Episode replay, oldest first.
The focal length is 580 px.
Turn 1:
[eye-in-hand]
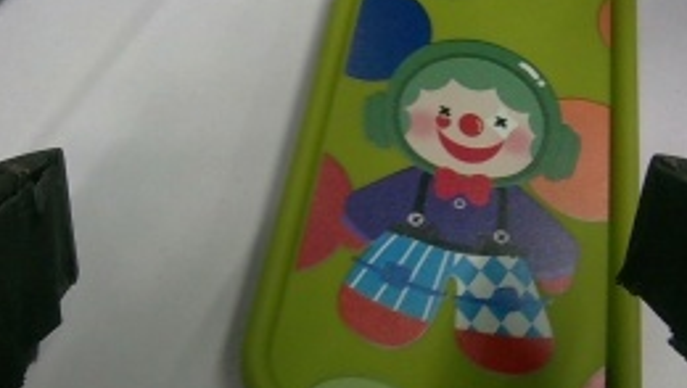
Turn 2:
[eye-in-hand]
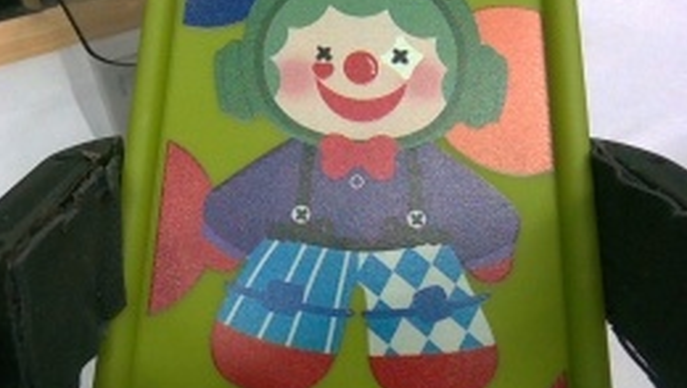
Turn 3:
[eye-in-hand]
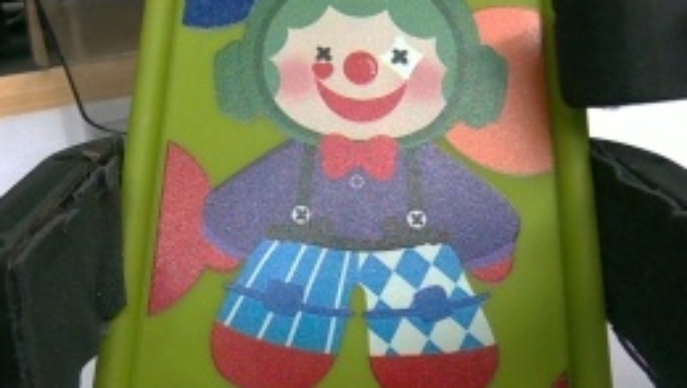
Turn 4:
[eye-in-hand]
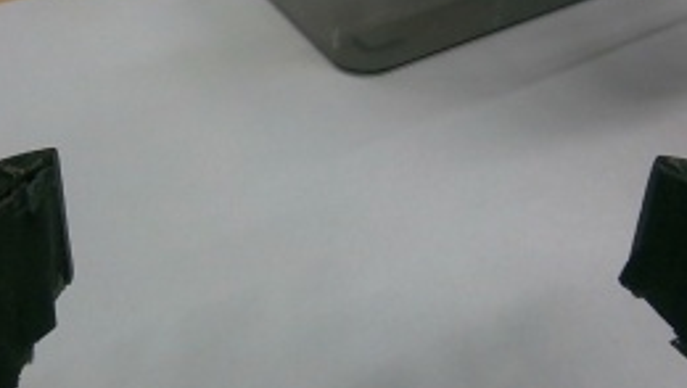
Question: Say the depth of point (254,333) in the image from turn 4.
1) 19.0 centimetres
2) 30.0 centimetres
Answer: 1

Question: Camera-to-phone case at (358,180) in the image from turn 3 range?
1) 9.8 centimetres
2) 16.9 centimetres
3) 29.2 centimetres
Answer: 1

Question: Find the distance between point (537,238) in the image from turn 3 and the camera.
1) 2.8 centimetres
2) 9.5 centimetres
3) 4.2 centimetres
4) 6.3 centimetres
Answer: 2

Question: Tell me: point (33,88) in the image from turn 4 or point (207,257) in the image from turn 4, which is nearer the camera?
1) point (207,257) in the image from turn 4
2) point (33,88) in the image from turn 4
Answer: 1

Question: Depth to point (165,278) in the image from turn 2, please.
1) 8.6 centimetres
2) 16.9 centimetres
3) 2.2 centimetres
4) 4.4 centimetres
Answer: 1

